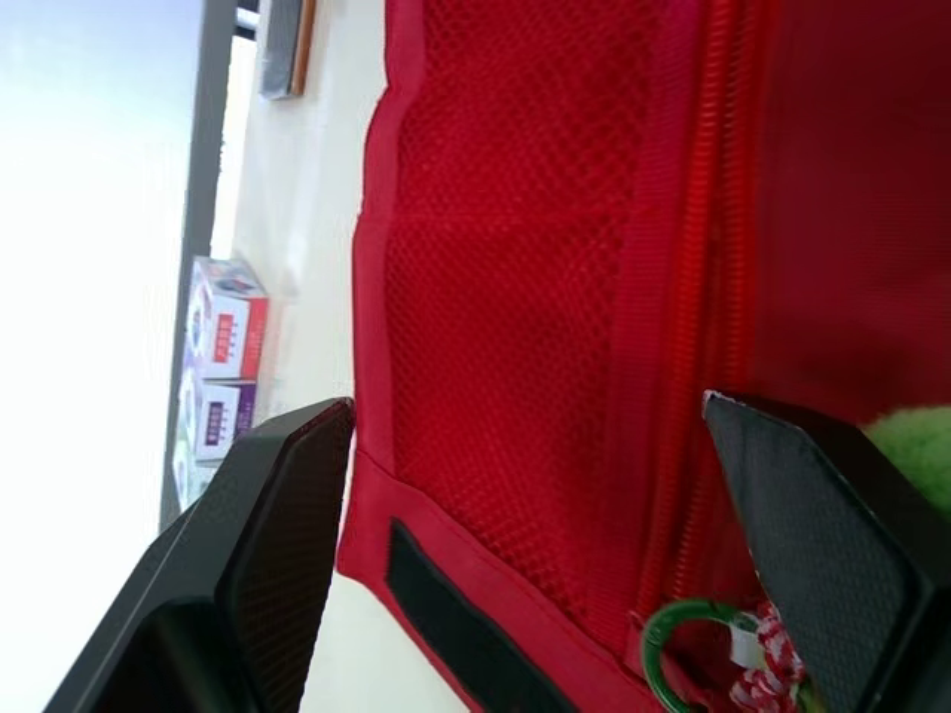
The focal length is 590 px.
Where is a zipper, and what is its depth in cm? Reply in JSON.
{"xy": [711, 305], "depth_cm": 9.6}
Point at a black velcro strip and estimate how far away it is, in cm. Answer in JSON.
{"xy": [486, 661], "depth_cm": 15.4}
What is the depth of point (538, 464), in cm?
13.2
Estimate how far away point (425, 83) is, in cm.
17.8
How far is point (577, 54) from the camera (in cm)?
12.1
